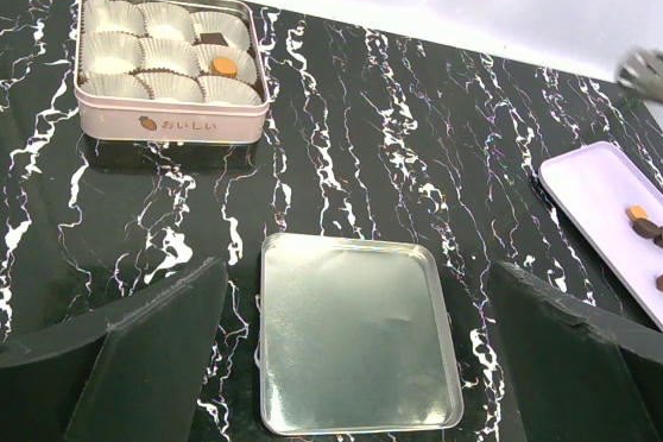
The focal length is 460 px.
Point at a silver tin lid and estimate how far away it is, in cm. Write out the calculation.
Pixel: (355, 336)
Opposite edges: (354, 239), (361, 432)
Size in the image = sqrt((361 - 354)^2 + (432 - 239)^2) = 193 px
Actual size: about 18.7 cm
Depth = focal length * actual size / size in the image = 460 * 18.7 / 193 = 44.6 cm
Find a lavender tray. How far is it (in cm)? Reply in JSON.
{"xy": [587, 194], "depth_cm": 68.1}
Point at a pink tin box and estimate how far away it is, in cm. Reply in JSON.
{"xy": [171, 124], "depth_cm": 46.4}
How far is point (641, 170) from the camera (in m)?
0.781
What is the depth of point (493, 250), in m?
0.558
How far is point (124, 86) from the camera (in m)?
0.460
